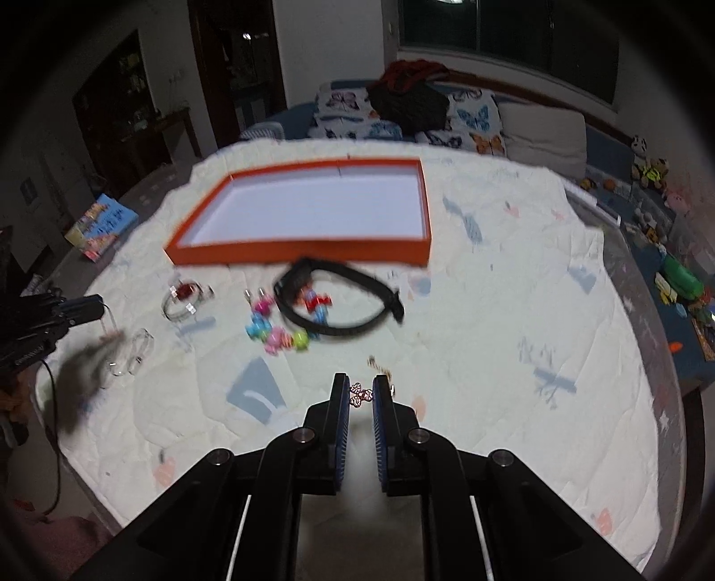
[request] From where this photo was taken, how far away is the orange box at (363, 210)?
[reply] It's about 11.8 in away.
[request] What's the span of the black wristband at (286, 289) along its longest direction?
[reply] Estimated 3.9 in.
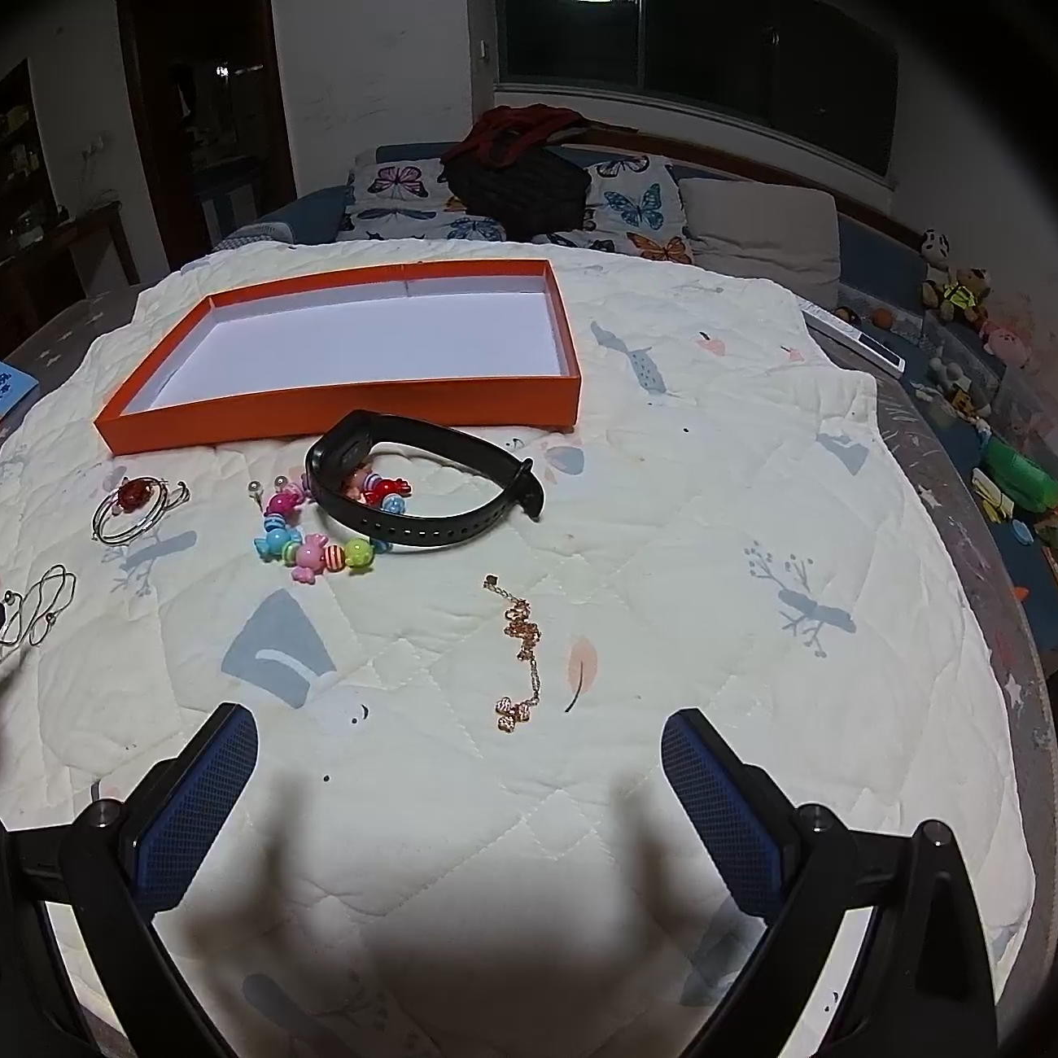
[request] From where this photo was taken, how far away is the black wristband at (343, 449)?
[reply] It's about 8.2 in away.
